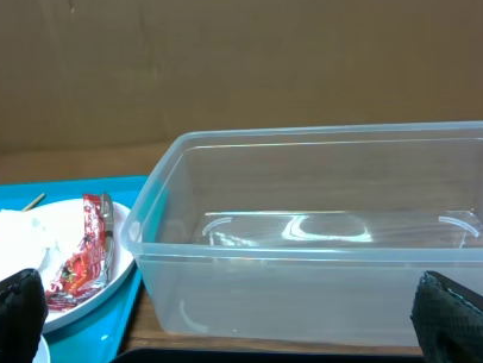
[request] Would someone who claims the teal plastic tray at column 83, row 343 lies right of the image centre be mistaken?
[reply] yes
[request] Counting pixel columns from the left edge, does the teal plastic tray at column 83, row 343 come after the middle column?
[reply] no
